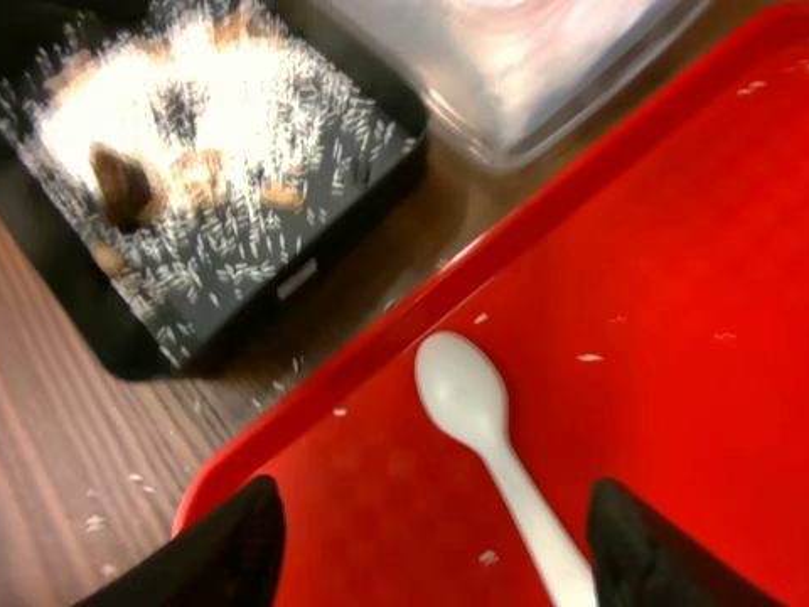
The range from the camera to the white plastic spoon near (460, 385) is 23.4 centimeters.
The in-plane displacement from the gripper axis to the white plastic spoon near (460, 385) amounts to 1.0 centimeters right and 5.8 centimeters down.
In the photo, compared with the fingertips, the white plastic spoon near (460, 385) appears higher.
